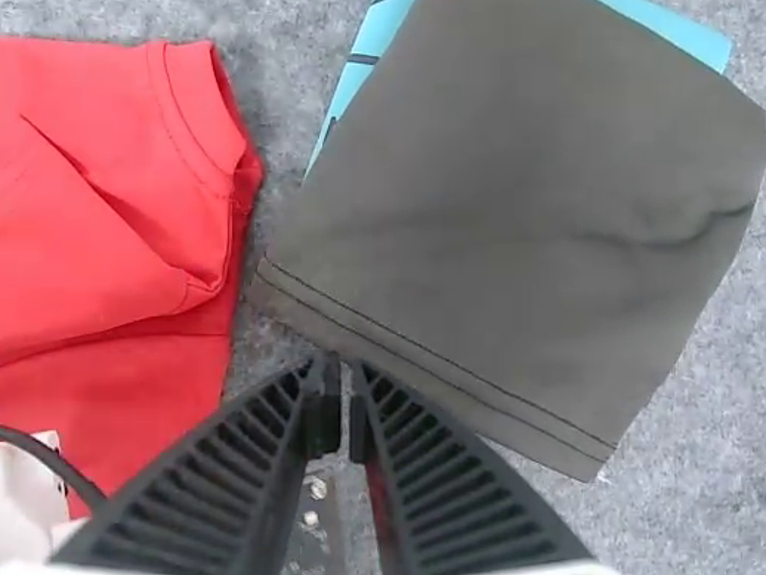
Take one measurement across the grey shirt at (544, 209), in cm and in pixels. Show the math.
Real size: about 16.8 cm
Edge pixels: (328, 111), (716, 287)
Size in the image = sqrt((716 - 328)^2 + (287 - 111)^2) = 426 px
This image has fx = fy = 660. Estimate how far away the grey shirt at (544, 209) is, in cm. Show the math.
Depth = focal length * real size / size in the image = 660 * 16.8 / 426 = 26.0 cm
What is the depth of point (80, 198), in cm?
25.4
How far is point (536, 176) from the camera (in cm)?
25.8
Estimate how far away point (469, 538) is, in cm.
8.5
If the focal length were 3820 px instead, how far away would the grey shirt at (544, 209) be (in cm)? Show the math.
Depth = focal length * real size / size in the image = 3820 * 16.8 / 426 = 150.6 cm
